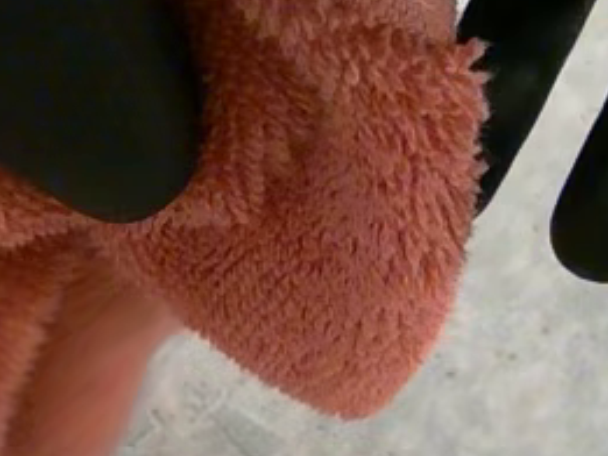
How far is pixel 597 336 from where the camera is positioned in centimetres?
65.2

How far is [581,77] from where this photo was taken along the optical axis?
746mm

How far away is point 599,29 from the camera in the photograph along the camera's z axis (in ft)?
2.532

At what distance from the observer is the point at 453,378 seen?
2.003 ft

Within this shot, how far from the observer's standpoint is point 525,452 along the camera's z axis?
0.604 m

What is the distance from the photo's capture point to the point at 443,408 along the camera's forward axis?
60.1cm

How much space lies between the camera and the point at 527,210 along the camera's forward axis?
67.8 centimetres
